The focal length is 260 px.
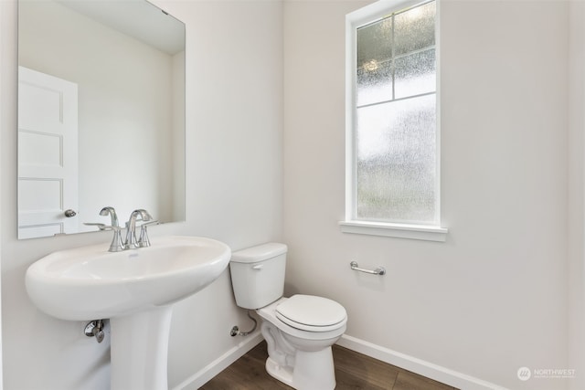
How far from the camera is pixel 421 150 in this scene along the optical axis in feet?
5.13

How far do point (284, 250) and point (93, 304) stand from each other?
1170mm

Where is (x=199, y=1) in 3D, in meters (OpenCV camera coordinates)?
(-0.50, -1.05, 1.39)

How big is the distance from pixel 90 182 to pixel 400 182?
1.61 metres

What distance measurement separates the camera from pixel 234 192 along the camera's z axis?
1.61 meters

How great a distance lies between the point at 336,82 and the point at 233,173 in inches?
37.2

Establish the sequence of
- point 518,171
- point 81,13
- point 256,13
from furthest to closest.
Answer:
1. point 256,13
2. point 518,171
3. point 81,13

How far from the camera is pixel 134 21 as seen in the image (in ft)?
3.80

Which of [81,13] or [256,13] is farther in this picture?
[256,13]

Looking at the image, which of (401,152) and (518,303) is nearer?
(518,303)

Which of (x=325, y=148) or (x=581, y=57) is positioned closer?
(x=581, y=57)

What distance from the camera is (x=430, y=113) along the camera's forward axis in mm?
1534

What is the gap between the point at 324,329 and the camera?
1.29 metres

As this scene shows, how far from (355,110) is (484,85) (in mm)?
735

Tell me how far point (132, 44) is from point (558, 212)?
81.7 inches

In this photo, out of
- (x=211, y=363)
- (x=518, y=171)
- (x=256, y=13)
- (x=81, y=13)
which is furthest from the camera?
(x=256, y=13)

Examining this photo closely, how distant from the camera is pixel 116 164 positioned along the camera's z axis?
1113 mm

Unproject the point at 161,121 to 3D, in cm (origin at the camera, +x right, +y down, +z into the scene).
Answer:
(-65, -37, 128)

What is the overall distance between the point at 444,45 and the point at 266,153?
124 centimetres

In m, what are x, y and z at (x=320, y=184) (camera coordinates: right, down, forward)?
(0.20, -0.07, 1.85)

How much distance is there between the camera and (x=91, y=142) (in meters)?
1.03

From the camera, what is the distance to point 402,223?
1626 mm

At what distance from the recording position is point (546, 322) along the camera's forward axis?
121 centimetres
